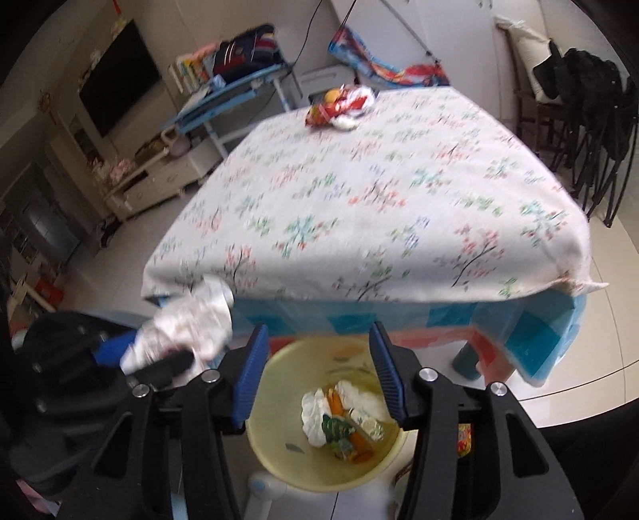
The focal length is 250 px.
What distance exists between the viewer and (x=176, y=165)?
4.758ft

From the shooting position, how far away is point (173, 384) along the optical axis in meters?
0.115

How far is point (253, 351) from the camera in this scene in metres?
0.096

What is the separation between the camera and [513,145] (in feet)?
0.642

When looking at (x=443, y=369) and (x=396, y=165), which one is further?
(x=443, y=369)

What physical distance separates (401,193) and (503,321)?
0.178 meters

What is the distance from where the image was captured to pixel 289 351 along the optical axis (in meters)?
0.336

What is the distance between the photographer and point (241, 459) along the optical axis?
45.3cm

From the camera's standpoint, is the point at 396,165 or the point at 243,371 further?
the point at 396,165

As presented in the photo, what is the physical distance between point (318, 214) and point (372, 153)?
0.412 feet

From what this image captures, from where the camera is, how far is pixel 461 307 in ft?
0.744

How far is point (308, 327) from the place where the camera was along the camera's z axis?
0.295 meters

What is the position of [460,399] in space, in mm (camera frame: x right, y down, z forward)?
(48, 45, 65)

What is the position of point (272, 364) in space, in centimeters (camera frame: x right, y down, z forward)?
(-6.7, 13.7, 32.9)

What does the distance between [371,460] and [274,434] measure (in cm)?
18.9

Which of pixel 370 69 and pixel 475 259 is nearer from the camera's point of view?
pixel 475 259

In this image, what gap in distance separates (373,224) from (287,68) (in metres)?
1.315

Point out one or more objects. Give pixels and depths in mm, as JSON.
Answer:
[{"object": "table", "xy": [399, 192], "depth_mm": 202}]
